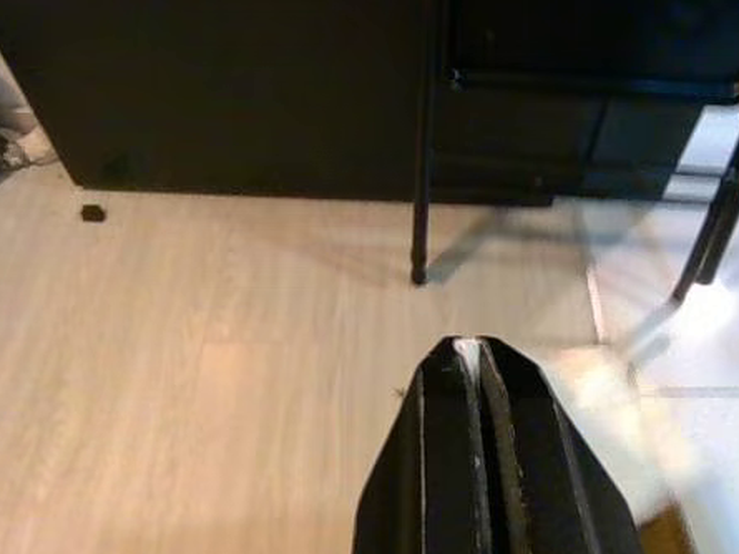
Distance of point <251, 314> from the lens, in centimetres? 95.5
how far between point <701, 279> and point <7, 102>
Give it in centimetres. 104.6
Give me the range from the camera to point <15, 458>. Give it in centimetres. 85.1
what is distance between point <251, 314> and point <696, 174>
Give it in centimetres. 61.1
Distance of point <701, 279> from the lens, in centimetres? 88.6
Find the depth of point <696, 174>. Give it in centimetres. 79.9
